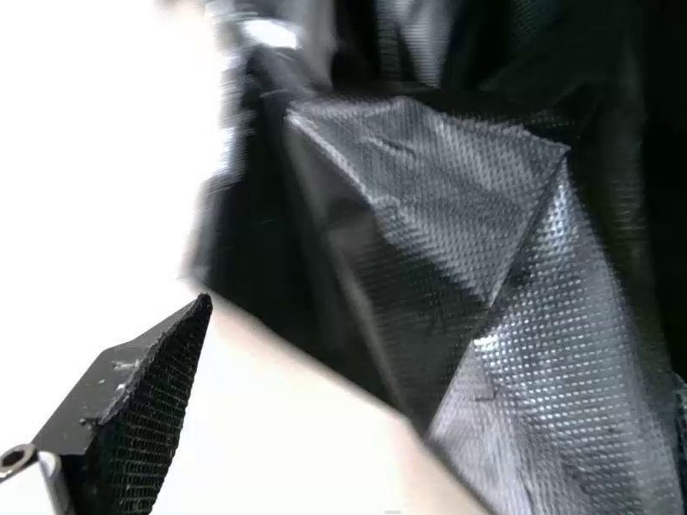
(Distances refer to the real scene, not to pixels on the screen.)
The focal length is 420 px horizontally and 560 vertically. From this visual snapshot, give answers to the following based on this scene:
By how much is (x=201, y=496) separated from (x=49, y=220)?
14.1 centimetres

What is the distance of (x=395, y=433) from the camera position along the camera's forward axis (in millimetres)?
264

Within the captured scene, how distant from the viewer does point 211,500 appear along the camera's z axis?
23.9 centimetres

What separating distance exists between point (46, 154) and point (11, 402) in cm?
9.9

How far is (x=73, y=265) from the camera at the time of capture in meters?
0.22

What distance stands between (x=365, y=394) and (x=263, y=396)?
61mm

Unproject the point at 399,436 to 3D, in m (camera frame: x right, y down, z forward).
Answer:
(0.035, 0.086, 0.264)

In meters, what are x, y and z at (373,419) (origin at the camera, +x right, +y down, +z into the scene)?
(0.019, 0.076, 0.260)

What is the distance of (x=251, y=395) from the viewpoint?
24.4 centimetres

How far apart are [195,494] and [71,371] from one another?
0.279ft

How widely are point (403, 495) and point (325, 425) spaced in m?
0.06

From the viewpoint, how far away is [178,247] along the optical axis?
0.764 ft

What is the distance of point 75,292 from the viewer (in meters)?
0.22

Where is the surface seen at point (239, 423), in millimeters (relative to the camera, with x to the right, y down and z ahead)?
(-61, 73, 243)

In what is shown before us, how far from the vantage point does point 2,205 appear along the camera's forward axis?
21.8 cm

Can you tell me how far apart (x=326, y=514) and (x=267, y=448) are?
4.8 cm

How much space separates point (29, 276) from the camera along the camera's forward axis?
21.7cm

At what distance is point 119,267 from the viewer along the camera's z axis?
226mm
